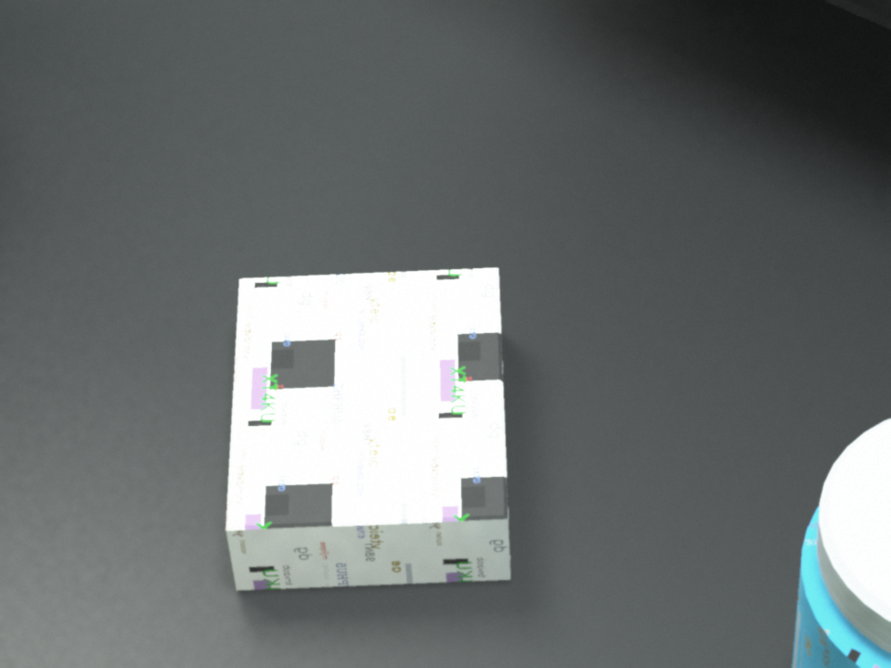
I'd like the distance from the camera to the box @ (368,431). -> Approximately 70.4 cm
Looking at this photo, what's the depth of pixel (407,440)? -> Approximately 70.1 cm
Estimate the camera's range to pixel (399,465). -> Approximately 69.6 cm
Between the box @ (368,431) and pixel (355,584), what's the distance? -> Approximately 4.1 cm
Give me the depth of pixel (338,566). -> Approximately 69.6 cm
30 cm — is pixel (355,584) closer than that to the camera? Return a boolean. -> False
Estimate how far from the lens pixel (241,472) is. -> Approximately 69.6 cm
Can you estimate how far pixel (241,472) is from pixel (399,465)? -> Approximately 4.2 cm
